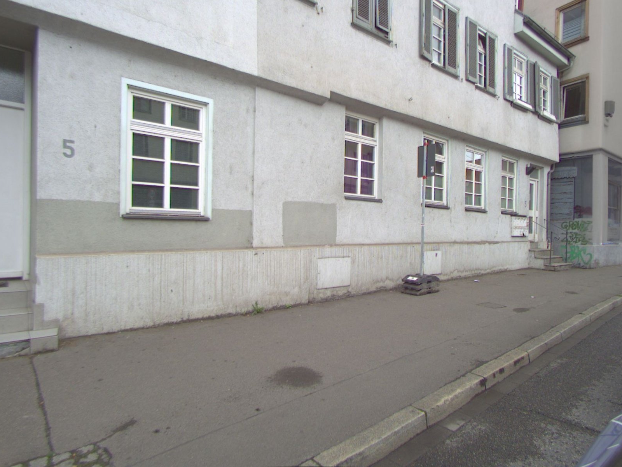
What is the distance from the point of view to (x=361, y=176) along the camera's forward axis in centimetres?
776

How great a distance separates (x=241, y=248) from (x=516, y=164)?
10.2 m

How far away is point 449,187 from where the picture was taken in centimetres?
968

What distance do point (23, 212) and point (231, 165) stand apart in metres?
2.73

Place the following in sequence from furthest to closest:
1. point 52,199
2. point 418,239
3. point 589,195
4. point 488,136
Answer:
1. point 589,195
2. point 488,136
3. point 418,239
4. point 52,199

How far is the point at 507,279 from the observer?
975cm

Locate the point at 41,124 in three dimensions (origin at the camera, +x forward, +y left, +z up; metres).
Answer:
(4.36, 3.03, 1.18)

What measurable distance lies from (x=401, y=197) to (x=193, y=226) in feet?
15.4

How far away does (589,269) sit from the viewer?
40.4 feet

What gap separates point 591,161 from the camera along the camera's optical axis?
43.3 ft

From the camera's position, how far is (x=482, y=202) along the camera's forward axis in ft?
35.7

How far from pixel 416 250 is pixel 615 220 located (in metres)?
10.4

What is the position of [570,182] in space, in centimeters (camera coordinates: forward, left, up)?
(1388, -939, 177)

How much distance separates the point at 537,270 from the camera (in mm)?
11585

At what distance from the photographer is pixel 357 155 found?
25.5ft

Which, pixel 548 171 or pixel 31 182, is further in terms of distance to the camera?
pixel 548 171

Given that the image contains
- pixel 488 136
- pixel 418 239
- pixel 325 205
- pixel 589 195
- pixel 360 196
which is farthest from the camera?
pixel 589 195

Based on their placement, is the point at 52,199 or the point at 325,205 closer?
the point at 52,199

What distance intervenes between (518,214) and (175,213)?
10.6m

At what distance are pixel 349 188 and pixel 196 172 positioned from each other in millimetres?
3433

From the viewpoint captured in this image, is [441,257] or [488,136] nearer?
[441,257]

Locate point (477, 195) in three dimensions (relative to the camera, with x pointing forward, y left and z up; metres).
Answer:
(10.83, -4.70, 1.02)

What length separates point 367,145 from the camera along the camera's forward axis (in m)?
8.14
